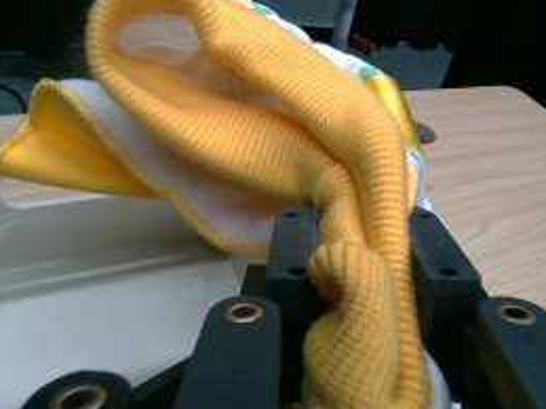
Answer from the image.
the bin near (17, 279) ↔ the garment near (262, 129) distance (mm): 241
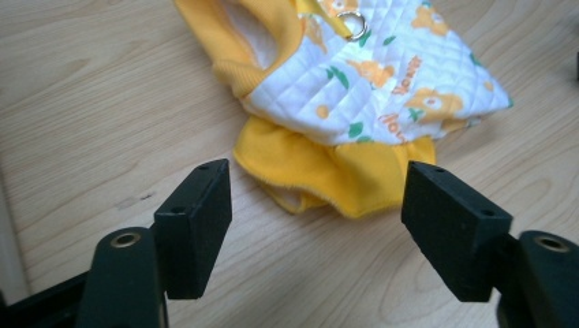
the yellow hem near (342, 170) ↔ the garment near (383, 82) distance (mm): 71
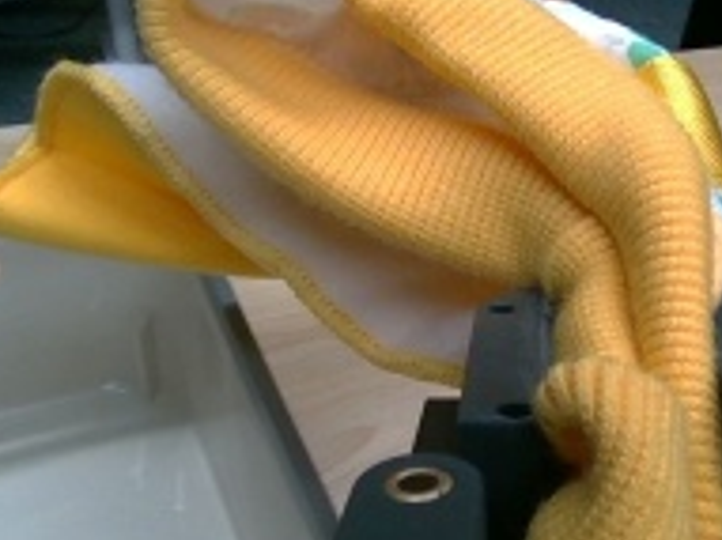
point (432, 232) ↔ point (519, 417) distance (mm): 43
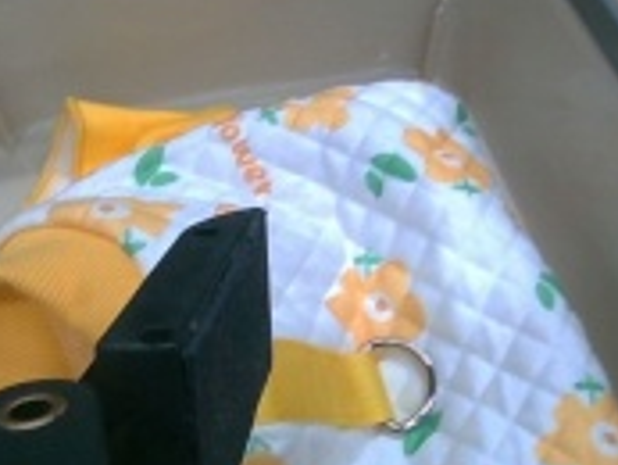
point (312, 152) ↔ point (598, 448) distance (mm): 112
